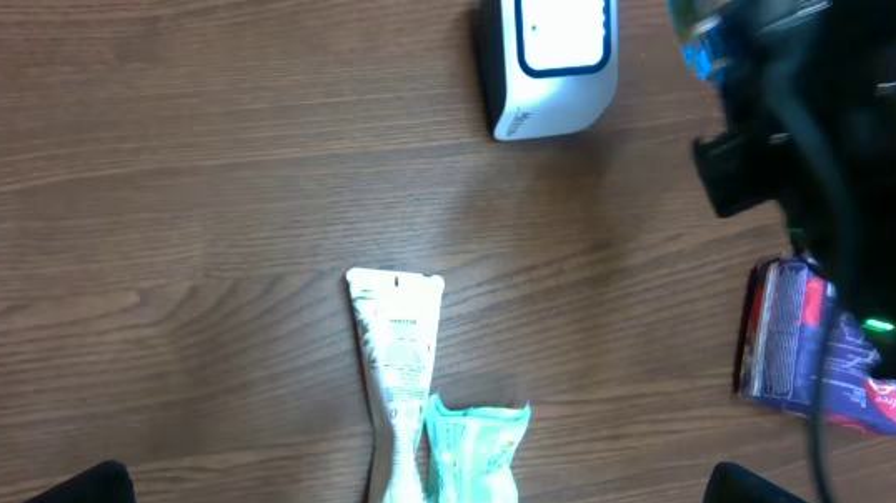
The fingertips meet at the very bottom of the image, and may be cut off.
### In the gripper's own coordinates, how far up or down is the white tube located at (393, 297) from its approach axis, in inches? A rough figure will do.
Shift 4 inches down.

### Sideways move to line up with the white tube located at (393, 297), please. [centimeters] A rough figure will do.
1 centimeter left.

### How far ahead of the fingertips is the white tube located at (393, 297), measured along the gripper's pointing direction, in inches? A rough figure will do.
11 inches.

